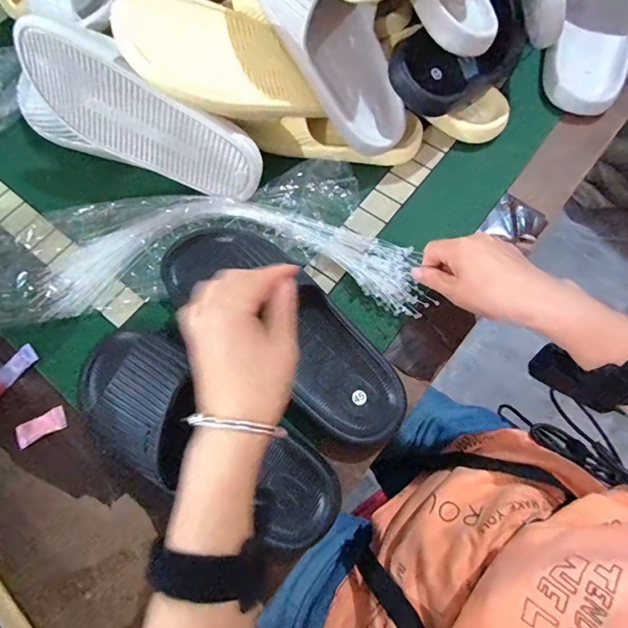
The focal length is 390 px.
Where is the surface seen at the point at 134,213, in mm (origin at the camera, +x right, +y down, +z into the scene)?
(-201, -113, 442)

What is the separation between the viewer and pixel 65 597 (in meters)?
0.34

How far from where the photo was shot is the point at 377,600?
34.6 cm

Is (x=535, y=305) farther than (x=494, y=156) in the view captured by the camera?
No

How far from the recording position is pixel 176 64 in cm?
35.3

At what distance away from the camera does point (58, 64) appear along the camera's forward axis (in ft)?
1.29

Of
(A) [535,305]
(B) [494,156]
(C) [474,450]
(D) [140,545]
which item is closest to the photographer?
(A) [535,305]

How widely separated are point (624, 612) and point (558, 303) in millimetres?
193

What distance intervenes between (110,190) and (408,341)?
0.39 meters

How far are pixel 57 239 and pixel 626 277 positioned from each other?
140.9cm

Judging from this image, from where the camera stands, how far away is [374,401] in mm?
362

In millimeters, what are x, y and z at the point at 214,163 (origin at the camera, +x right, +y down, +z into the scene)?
(-106, -160, 420)

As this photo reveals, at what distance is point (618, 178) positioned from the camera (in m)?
1.17

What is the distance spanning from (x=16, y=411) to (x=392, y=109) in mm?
505

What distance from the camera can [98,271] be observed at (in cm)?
43.2

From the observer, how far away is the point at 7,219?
46.8cm

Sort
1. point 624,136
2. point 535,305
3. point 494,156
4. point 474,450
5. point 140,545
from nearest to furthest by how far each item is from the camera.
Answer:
point 535,305 → point 140,545 → point 474,450 → point 494,156 → point 624,136

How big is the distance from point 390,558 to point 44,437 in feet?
1.14

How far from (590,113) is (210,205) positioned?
472 mm

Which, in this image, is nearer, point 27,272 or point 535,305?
point 535,305

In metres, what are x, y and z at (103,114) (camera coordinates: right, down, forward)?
(-0.223, -0.211, 0.418)

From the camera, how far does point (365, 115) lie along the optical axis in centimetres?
43.3

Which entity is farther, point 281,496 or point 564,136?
point 564,136
